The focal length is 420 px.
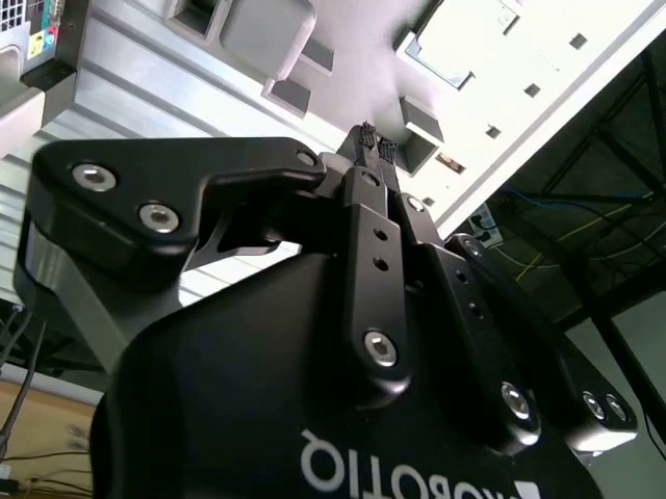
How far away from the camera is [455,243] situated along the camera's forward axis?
0.13 metres

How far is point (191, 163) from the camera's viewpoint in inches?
3.59

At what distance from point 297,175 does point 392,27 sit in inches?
8.40

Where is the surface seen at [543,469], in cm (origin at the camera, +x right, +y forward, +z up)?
(4.1, 7.9, -4.3)

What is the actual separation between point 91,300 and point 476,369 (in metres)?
0.07

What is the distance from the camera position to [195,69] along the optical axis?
0.29m

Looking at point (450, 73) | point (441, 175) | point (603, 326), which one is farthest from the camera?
point (603, 326)

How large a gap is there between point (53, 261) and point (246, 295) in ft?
0.12

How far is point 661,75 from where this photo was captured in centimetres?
107.2

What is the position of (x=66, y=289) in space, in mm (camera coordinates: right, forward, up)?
(-50, 77, -8)

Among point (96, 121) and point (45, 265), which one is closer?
point (45, 265)

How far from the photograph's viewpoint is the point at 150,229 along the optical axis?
72mm

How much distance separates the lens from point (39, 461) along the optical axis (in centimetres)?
104.7

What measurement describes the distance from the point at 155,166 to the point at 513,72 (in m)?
0.29

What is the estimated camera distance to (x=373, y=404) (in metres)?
0.07

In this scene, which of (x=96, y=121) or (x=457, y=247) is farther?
(x=96, y=121)

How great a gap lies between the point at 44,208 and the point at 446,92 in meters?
0.29

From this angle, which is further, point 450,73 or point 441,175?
point 441,175

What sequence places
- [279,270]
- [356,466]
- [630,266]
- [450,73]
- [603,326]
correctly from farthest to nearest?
[630,266]
[603,326]
[450,73]
[279,270]
[356,466]

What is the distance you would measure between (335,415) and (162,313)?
0.116 feet

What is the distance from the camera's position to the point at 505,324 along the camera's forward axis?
0.11 metres

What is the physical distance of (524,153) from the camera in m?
0.34

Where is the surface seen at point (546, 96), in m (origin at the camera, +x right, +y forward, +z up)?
(0.163, 0.307, 0.115)
